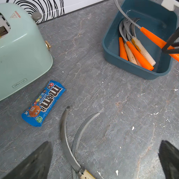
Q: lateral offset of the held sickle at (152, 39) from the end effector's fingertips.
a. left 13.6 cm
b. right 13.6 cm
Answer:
b
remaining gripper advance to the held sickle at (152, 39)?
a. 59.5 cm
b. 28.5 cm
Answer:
b
